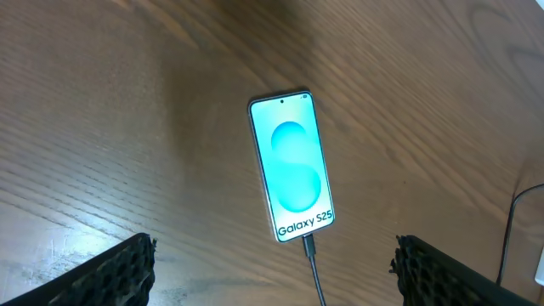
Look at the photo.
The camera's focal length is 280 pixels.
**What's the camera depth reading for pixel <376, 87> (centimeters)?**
32.6

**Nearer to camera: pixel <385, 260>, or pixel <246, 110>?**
pixel <246, 110>

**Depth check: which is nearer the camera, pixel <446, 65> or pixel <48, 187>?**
pixel <48, 187>

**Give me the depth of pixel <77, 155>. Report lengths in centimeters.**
21.7

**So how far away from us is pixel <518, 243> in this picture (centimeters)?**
45.5

